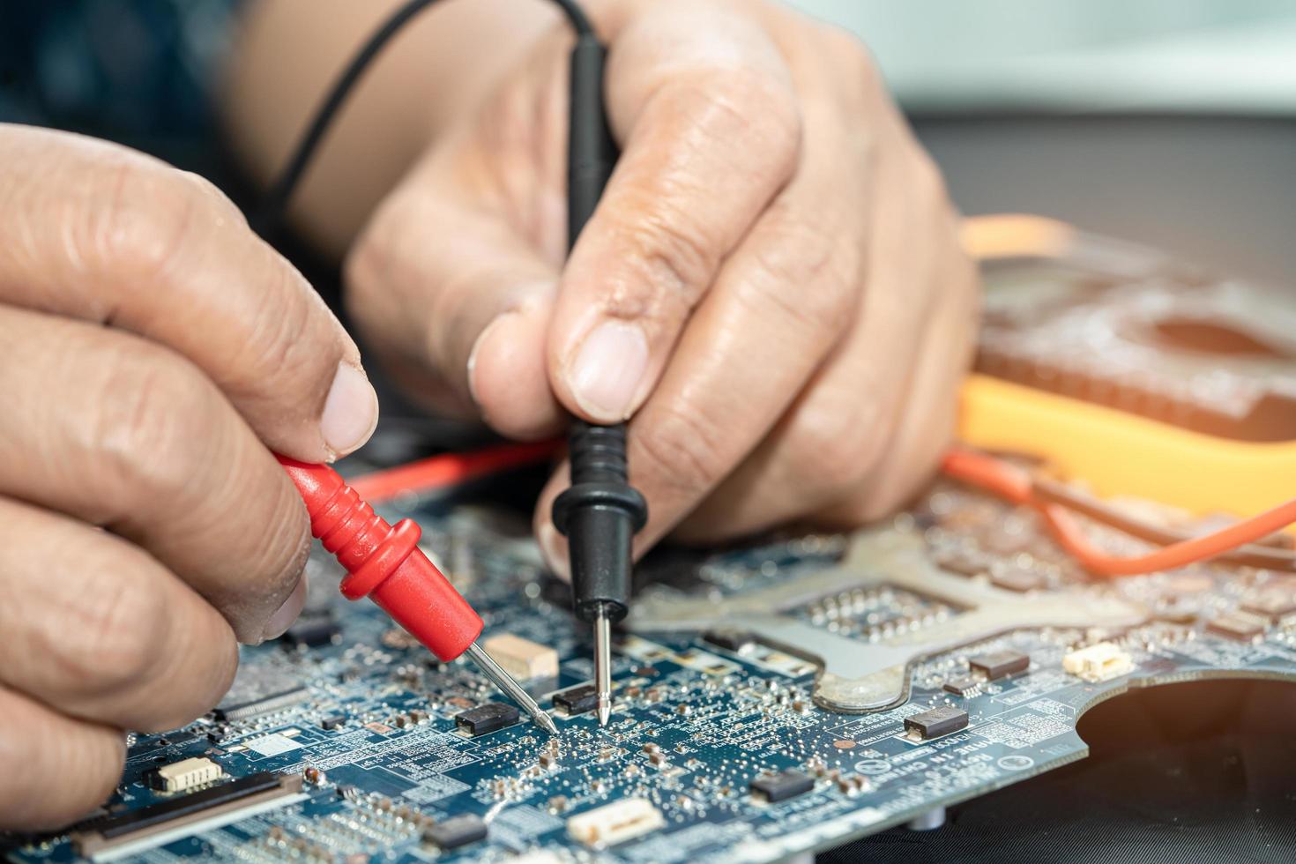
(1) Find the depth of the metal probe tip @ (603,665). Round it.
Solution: Around 25 centimetres
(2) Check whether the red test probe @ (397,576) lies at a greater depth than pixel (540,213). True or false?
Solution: False
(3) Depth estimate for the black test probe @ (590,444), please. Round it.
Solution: Around 28 centimetres
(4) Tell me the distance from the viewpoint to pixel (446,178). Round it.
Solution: Around 36 centimetres
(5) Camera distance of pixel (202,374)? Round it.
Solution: Around 22 centimetres
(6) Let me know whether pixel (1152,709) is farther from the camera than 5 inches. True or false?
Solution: True
